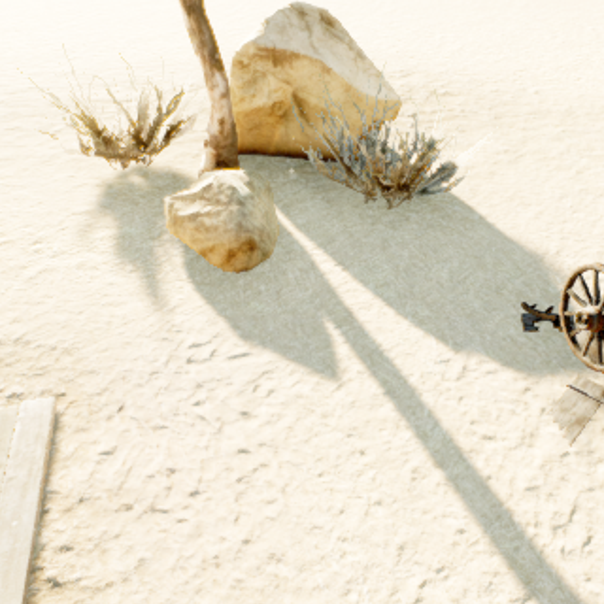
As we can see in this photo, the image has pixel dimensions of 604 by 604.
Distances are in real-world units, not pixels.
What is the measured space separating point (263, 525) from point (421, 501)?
3.14 feet

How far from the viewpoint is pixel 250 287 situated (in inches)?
212

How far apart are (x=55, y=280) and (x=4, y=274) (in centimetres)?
50

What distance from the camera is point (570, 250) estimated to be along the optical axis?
233 inches

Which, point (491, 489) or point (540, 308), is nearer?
point (491, 489)

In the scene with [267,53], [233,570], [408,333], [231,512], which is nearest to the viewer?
[233,570]

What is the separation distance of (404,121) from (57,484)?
692 cm

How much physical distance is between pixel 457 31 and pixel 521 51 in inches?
75.9

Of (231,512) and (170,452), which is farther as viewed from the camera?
(170,452)

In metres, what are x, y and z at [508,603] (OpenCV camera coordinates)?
(1.08, 1.57, 3.11)

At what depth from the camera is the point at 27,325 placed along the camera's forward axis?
496 centimetres

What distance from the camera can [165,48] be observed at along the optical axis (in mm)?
11908

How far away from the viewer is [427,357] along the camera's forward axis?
464 cm

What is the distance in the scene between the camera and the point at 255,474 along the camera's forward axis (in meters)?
3.77

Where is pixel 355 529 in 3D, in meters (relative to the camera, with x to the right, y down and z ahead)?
(0.31, 1.31, 3.46)

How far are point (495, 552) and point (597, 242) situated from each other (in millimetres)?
3847

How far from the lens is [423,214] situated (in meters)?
6.49

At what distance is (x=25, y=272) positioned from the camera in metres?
5.58

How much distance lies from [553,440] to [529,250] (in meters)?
2.47

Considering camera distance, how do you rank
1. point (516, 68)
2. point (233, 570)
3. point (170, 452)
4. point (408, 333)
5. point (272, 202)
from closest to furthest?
point (233, 570) < point (170, 452) < point (408, 333) < point (272, 202) < point (516, 68)

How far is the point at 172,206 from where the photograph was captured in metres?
5.71

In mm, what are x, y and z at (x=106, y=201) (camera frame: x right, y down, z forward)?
(-2148, -1113, 6716)

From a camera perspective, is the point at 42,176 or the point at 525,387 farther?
the point at 42,176
